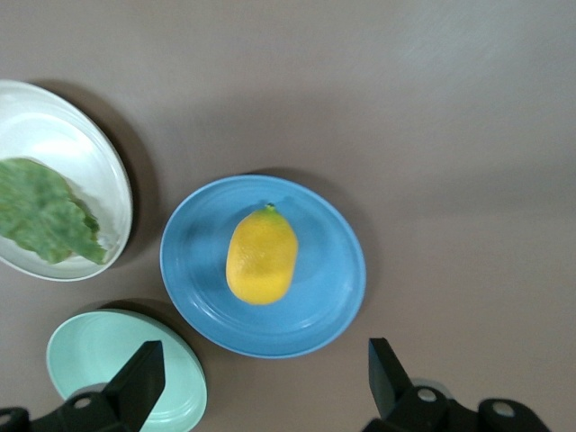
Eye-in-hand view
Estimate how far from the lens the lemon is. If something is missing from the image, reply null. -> about 28.4 cm
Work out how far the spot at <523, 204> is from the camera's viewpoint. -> about 30.5 cm
